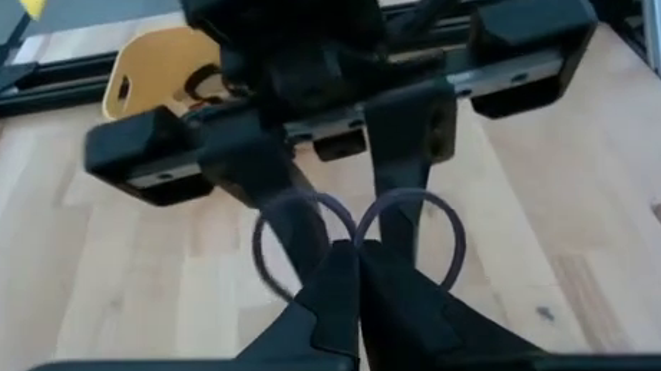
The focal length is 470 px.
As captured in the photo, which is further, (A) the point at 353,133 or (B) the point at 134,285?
(B) the point at 134,285

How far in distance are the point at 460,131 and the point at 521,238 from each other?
12.4 centimetres

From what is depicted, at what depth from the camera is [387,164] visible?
15.9 centimetres

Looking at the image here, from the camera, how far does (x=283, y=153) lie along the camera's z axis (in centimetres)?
16.6

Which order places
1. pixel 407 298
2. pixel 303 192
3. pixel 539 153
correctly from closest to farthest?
pixel 407 298
pixel 303 192
pixel 539 153

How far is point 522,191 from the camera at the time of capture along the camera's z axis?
1.288ft

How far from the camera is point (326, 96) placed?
16.6 centimetres

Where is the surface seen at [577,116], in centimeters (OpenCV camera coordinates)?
(23.0, -6.4, 44.1)

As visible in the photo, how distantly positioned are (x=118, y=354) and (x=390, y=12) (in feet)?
1.496

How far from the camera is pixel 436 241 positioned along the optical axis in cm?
37.0

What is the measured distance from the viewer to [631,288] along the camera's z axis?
33.1 centimetres

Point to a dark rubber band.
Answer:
(257, 245)

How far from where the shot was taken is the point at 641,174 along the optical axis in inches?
15.42

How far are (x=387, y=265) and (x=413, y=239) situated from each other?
0.224 feet

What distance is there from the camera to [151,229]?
0.404 m

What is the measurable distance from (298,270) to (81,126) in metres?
0.446

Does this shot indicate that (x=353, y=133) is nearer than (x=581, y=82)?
Yes

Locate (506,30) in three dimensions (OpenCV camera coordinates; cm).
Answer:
(5.7, -5.0, 15.1)
